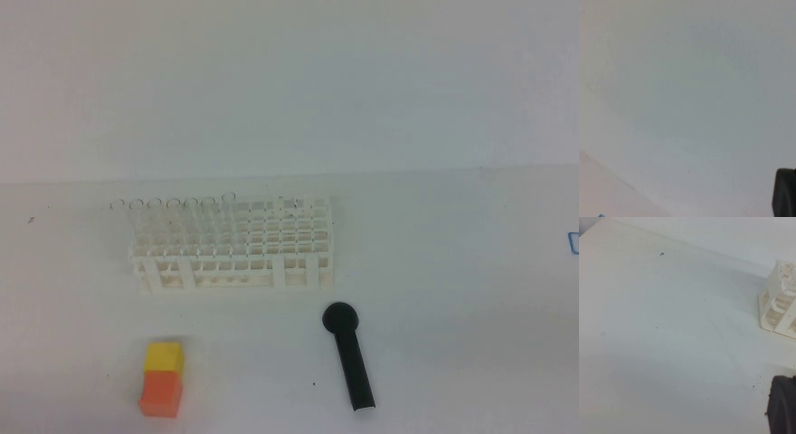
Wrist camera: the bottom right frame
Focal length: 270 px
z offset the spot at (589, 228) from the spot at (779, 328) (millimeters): 182
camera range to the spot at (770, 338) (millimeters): 465
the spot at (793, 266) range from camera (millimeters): 528
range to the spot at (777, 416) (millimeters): 105
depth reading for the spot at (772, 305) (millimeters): 459
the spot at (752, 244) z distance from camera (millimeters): 674
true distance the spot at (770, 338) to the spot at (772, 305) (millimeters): 57
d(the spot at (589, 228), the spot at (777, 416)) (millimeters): 670
